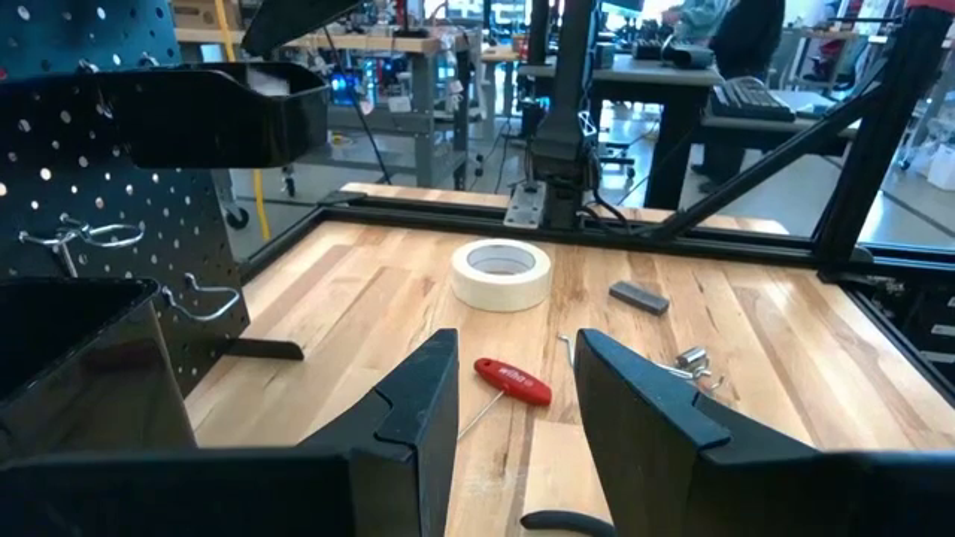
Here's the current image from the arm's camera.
Operator: Jaw opening for the white tape roll? Tell me briefly.
Robot: Around 110 mm, I'd say.
Operator: From the camera's point of view, is the white tape roll or the red screwdriver farther away? Answer in a sentence.
Robot: My answer is the white tape roll.
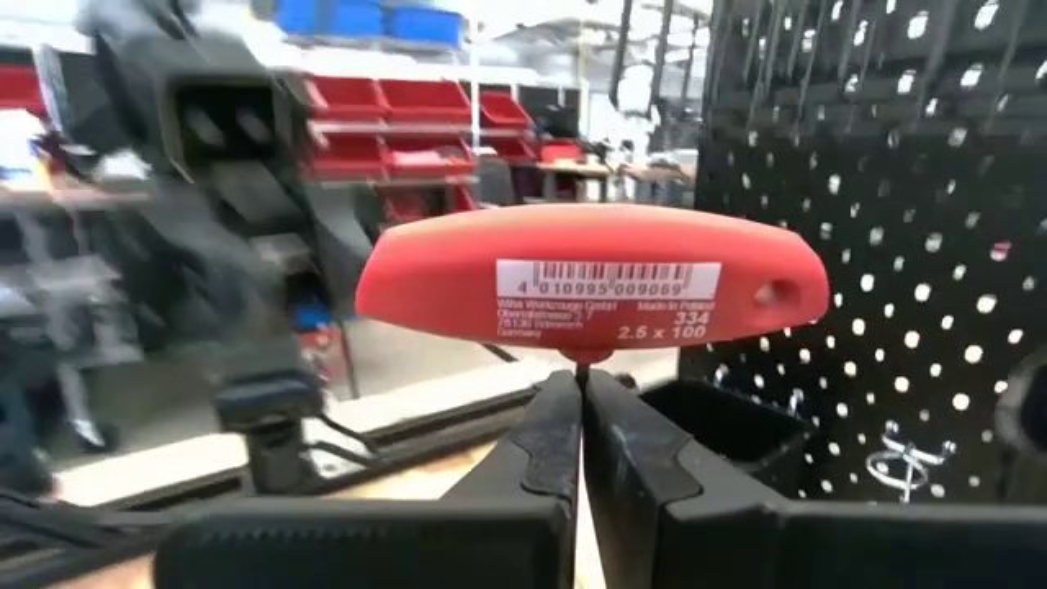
Operator: Jaw opening for the red T-handled hex key? Tell me briefly.
Robot: Around 27 mm, I'd say.
Operator: From the camera's point of view, is the black bin or the red T-handled hex key farther away? Answer in a sentence.
Robot: My answer is the black bin.
